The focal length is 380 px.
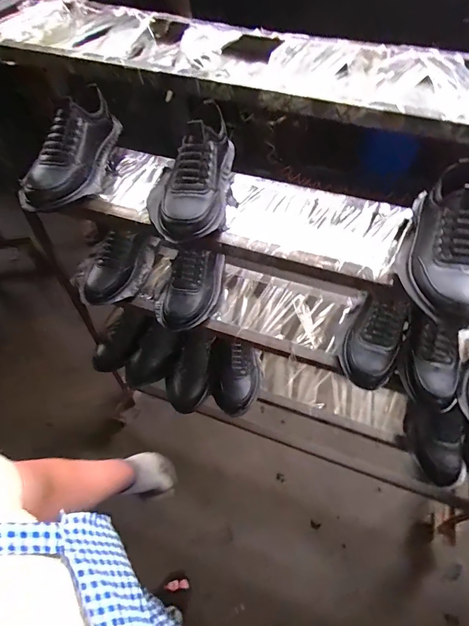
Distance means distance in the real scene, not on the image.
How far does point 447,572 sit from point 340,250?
1.434 metres

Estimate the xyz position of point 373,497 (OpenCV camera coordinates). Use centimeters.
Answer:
(54.9, 73.0, 150.5)

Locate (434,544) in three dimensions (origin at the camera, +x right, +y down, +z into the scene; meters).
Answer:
(0.737, 0.855, 1.402)

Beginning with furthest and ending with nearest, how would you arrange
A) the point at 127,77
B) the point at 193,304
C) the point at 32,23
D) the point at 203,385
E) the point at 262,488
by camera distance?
the point at 262,488
the point at 203,385
the point at 193,304
the point at 32,23
the point at 127,77

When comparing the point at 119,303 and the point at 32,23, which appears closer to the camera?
the point at 32,23

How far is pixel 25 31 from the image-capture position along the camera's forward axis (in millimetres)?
582

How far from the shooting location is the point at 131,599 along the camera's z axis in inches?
12.36

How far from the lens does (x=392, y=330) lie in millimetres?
766

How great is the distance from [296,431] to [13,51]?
152.3 cm

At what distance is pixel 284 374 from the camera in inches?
48.05

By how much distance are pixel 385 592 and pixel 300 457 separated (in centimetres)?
52.3

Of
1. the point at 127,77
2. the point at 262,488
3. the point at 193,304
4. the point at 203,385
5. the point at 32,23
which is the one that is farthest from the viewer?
the point at 262,488

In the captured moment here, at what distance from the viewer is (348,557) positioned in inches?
55.72

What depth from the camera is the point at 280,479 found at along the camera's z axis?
61.44 inches

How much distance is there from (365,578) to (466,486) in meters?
0.502

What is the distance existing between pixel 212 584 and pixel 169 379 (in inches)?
32.88

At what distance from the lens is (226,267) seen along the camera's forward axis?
1.011 meters

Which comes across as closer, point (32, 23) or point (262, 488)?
point (32, 23)

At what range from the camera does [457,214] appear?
0.523 meters

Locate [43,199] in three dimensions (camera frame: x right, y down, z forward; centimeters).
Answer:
(-33.1, -19.7, 65.9)

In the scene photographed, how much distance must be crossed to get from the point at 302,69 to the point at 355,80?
2.47 inches

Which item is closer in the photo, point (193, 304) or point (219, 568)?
point (193, 304)

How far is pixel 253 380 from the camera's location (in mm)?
1051
